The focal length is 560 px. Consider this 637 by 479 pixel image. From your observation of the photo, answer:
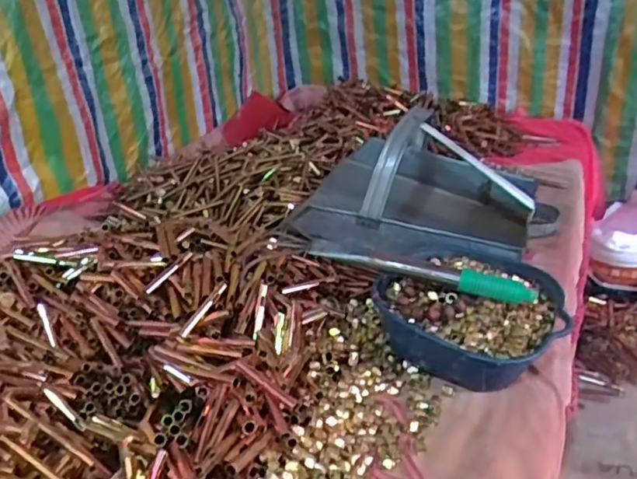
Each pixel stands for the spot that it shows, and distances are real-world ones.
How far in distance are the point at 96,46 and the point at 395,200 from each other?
0.711 m

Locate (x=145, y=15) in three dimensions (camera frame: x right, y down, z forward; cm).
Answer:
(-39.8, -51.5, 127.9)

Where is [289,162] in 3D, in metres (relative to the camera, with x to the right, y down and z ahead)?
(-0.059, -0.157, 1.131)

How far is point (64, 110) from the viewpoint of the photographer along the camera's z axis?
1113mm

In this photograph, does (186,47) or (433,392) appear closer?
(433,392)

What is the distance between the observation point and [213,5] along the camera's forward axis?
1.503 m

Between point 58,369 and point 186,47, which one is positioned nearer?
point 58,369

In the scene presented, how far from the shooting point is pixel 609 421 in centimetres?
121.4

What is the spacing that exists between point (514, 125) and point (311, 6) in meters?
0.676

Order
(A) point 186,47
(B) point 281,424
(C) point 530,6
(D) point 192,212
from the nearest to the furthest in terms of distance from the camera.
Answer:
(B) point 281,424 < (D) point 192,212 < (A) point 186,47 < (C) point 530,6

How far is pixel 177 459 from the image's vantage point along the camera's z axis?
0.530 metres

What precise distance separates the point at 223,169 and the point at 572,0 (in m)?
1.248

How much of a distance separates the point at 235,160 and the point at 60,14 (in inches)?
17.20

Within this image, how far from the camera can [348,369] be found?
2.171ft

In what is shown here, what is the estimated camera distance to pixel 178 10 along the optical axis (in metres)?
1.378

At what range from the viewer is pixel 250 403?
0.562m

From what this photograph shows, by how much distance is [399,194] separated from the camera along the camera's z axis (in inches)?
43.50

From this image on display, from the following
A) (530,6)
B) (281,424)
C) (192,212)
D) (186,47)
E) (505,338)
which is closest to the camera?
(281,424)

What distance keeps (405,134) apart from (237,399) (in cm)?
49.2

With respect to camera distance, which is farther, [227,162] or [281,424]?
[227,162]

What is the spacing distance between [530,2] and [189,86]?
3.254 ft

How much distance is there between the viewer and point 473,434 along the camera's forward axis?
60.1cm

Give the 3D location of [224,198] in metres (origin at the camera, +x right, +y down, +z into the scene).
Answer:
(-0.182, -0.079, 1.078)
